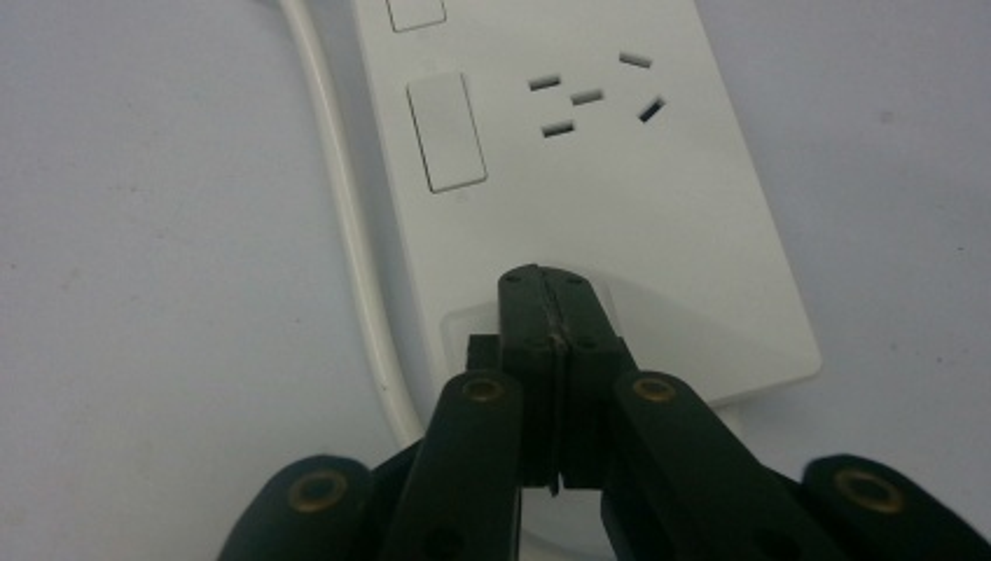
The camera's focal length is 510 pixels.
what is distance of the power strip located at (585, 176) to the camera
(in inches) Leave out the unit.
4.6
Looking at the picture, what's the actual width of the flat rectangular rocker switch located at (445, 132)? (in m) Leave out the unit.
0.013
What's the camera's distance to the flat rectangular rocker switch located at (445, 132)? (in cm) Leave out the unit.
12.2
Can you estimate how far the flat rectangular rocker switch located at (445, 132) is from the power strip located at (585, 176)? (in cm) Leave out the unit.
3.5
